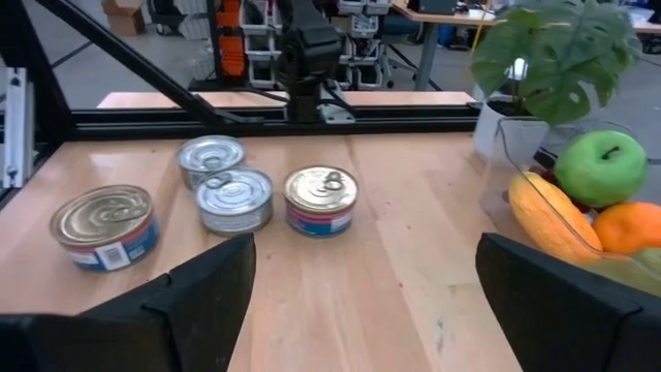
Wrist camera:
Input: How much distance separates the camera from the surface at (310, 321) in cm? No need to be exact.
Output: Approx. 29 centimeters.
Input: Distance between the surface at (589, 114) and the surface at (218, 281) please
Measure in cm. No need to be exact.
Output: Approx. 45 centimeters.
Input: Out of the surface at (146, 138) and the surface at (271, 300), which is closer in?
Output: The surface at (271, 300).
